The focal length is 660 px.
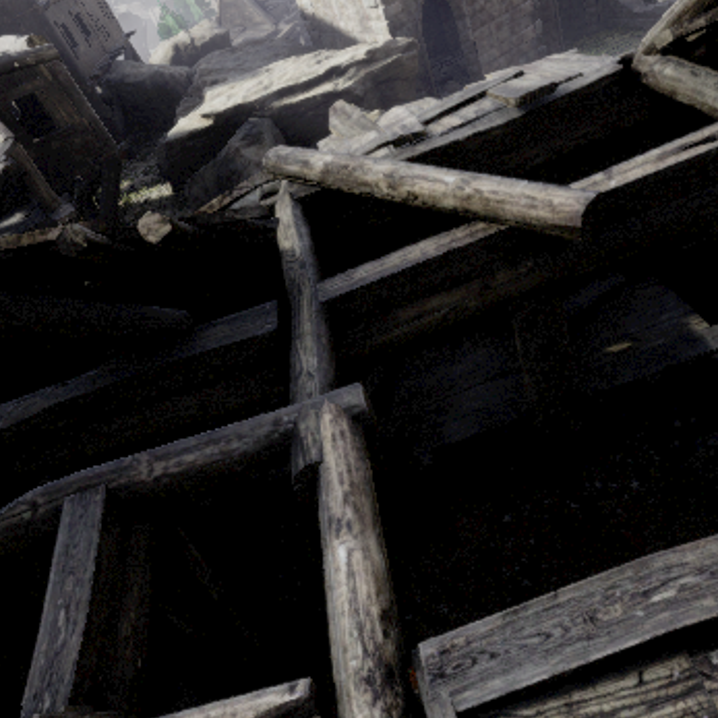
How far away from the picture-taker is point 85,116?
16350 mm

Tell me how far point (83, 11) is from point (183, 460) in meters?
28.8

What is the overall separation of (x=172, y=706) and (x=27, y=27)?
24484 millimetres

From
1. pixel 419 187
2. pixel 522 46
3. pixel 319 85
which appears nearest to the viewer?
pixel 419 187

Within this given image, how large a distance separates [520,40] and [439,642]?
979 inches

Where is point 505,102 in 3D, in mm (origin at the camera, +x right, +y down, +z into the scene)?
(1842, -3218, 8369)

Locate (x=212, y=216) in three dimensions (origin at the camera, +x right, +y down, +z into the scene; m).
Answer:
(-1.24, -1.20, 5.57)

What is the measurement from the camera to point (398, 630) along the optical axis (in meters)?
3.64

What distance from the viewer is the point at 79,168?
16.6m

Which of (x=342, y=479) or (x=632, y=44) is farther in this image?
(x=632, y=44)

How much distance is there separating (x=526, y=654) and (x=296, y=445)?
224 cm

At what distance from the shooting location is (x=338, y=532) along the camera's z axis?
4.07m

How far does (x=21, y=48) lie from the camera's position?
51.9 ft

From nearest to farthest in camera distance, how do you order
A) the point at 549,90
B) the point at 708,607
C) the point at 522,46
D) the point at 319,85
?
1. the point at 708,607
2. the point at 549,90
3. the point at 319,85
4. the point at 522,46

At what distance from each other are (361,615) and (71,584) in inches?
89.1

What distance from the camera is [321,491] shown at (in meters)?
4.44

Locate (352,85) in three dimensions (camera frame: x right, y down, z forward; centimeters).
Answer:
(-19, -794, 1935)

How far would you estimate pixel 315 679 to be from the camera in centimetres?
717

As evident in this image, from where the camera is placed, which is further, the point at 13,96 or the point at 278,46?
the point at 278,46

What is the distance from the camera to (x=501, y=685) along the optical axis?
310 centimetres

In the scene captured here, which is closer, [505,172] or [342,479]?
[342,479]

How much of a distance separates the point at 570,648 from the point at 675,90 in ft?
21.4

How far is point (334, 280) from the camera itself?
6.59m
